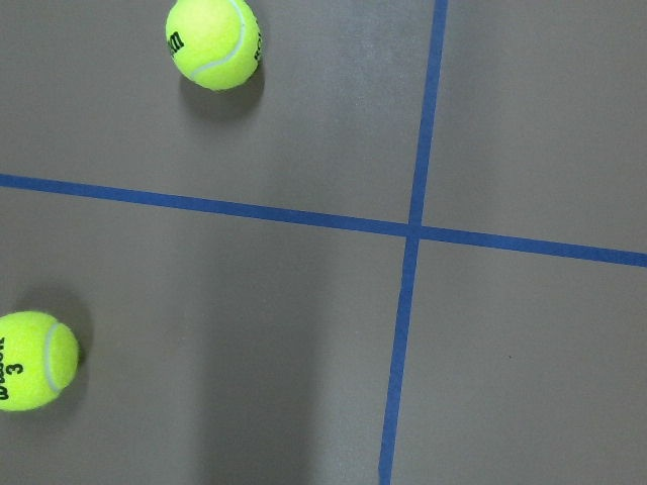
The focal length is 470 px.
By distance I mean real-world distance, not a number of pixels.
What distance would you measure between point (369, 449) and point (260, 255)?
0.17 meters

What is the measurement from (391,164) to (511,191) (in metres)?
0.09

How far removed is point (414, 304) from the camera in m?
0.35

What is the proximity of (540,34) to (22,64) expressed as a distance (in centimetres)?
41.7

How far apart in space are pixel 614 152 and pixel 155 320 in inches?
14.75

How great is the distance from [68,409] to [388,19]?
15.66 inches

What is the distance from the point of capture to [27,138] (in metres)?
0.38

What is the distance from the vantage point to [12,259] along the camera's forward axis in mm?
375

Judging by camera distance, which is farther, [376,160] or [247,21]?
[376,160]

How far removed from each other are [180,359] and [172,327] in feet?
0.08

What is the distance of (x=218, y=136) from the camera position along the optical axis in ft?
1.21

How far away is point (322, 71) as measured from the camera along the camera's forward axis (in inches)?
14.47

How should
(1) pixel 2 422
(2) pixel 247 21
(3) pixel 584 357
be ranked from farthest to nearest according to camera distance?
(1) pixel 2 422 → (3) pixel 584 357 → (2) pixel 247 21

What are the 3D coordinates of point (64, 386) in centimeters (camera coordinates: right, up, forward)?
(-18.7, -10.5, 33.4)

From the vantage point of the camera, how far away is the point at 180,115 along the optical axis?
0.37 m

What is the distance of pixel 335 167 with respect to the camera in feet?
1.19

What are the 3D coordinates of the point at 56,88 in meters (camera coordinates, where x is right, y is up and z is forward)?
(-0.219, 0.125, 0.381)

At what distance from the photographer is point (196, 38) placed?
311 mm

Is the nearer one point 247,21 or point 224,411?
point 247,21

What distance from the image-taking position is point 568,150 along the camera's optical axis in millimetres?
353

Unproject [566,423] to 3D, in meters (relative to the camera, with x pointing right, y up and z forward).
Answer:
(0.179, -0.135, 0.344)

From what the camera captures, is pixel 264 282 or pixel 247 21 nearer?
pixel 247 21

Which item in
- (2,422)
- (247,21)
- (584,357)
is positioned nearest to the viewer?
(247,21)
